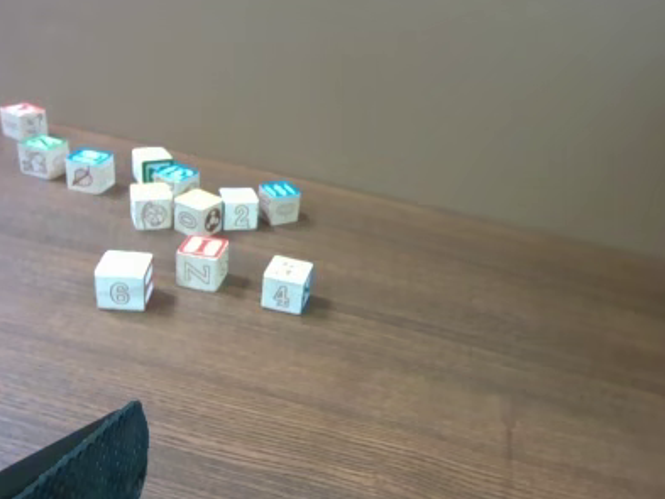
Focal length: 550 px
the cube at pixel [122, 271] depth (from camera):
36.3 cm
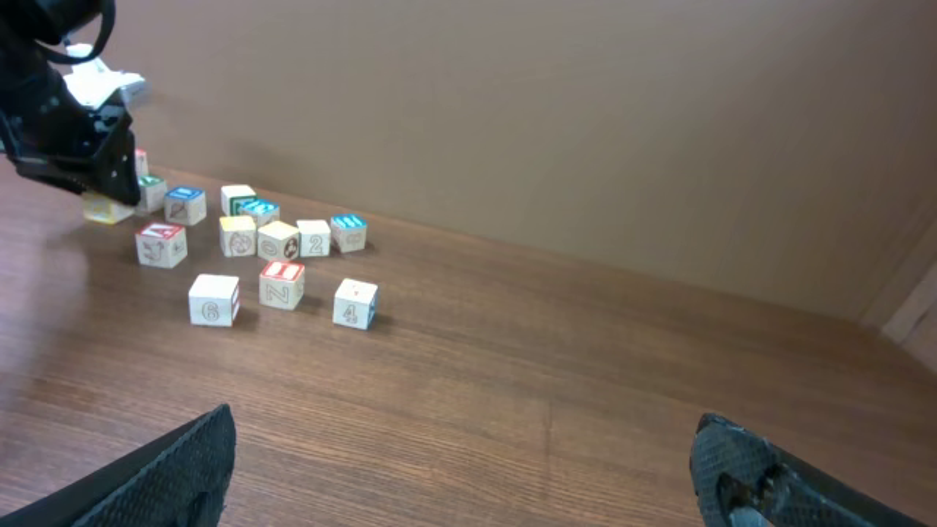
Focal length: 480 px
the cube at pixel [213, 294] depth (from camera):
36.1 cm
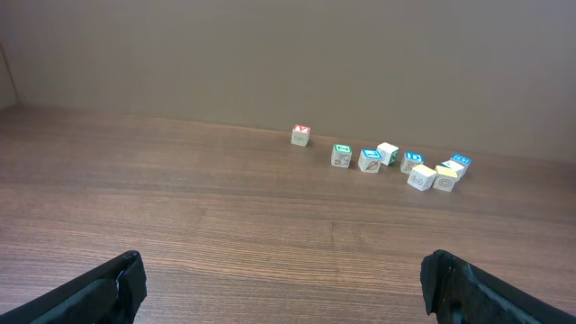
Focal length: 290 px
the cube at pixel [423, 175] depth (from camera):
47.4 cm
